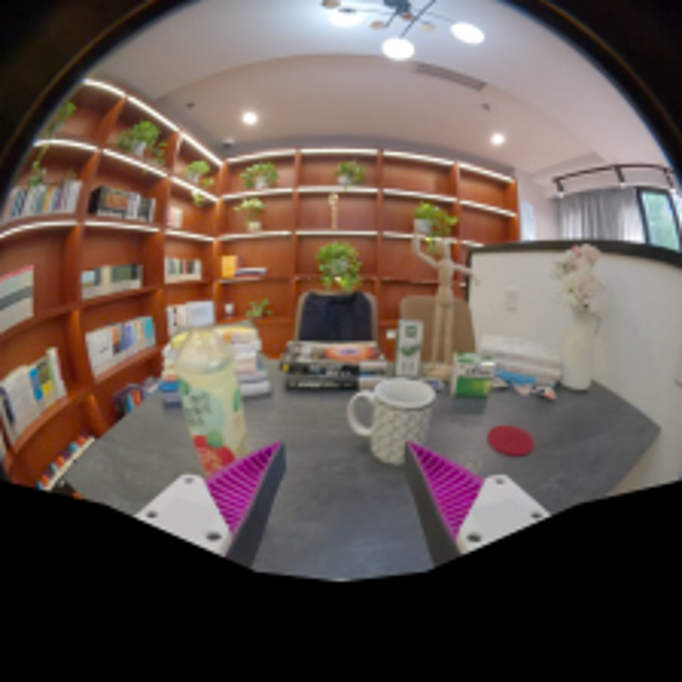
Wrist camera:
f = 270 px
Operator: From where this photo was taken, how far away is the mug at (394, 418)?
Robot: 0.30 meters
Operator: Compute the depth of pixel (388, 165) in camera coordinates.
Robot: 2.26 meters
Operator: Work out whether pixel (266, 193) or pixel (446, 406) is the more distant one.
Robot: Pixel (266, 193)
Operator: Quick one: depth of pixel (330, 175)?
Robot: 2.29 meters
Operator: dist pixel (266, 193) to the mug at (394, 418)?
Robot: 2.59 meters
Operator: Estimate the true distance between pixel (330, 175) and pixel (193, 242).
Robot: 1.54 meters
